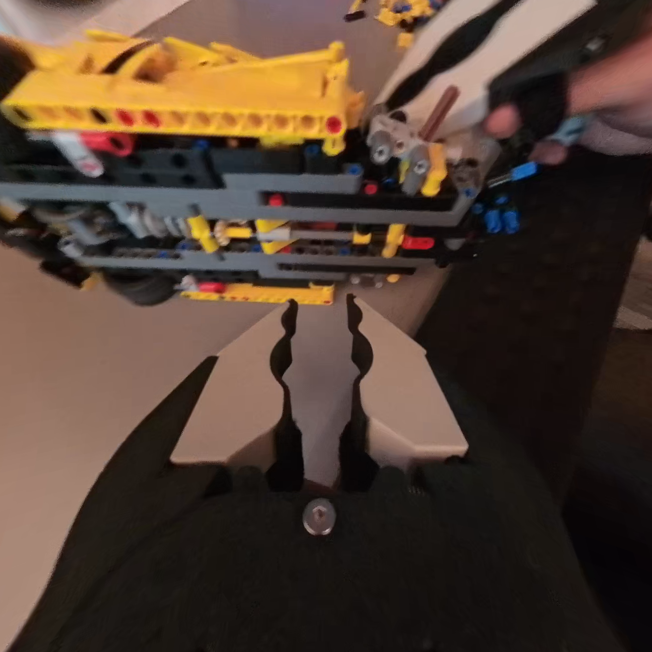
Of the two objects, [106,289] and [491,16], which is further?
[106,289]

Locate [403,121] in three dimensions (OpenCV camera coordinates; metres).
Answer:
(0.039, -0.103, 0.138)

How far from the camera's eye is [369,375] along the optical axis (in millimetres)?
86

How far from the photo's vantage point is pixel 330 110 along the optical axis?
81 millimetres

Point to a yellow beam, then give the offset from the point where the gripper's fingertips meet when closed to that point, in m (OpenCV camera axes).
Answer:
[257,294], offset (-0.046, -0.007, 0.032)

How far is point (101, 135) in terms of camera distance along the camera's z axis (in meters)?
0.088

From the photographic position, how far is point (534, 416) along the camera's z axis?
0.147 meters

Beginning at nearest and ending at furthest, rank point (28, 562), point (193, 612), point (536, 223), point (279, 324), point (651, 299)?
point (193, 612) → point (279, 324) → point (28, 562) → point (536, 223) → point (651, 299)

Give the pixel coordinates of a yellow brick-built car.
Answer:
(212, 105)

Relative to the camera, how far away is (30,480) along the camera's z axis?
0.155 meters

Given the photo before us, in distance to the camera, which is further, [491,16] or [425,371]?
[491,16]

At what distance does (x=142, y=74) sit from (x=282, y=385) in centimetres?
11.5

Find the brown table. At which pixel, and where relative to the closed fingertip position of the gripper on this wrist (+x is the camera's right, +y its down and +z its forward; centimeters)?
(70, 352), offset (-16.8, 3.2, 2.8)

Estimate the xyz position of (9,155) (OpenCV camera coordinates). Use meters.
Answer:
(-0.115, -0.062, 0.100)

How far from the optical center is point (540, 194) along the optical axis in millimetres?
199

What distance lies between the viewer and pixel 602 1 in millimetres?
102

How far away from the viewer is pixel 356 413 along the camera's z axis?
78mm

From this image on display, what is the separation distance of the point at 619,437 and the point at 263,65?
0.961 feet

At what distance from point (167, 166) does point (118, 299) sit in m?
0.135

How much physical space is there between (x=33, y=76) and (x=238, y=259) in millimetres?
88
